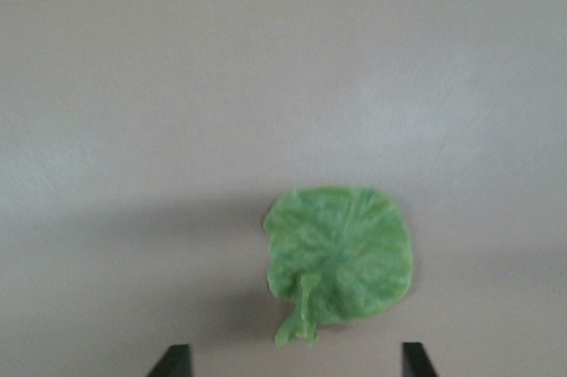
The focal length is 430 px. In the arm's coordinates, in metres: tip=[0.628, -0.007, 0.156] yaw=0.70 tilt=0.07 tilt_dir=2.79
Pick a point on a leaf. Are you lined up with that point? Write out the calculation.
Leaf: pixel (340, 257)
Going straight down, the gripper lands at: (315, 267)
Gap right in the image ≈ 0.018 m
Gap up in the image ≈ 0.007 m
Image right, in the arm's axes = (cos(yaw), sin(yaw)) = (cos(0.70), sin(0.70)) = (0.765, 0.644)
Image up, in the arm's axes = (-sin(yaw), cos(yaw)) = (-0.644, 0.765)
Move = gap right · image right + gap up · image up = 0.018 · (0.765, 0.644) + 0.007 · (-0.644, 0.765) = (0.009, 0.017) m
New position = tip + move = (0.628, -0.007) + (0.009, 0.017) = (0.637, 0.010) m
Length of the move = √(0.009² + 0.017²) = 0.019 m
Lined up (within 0.02 m)? 0.019 < 0.02, so yes
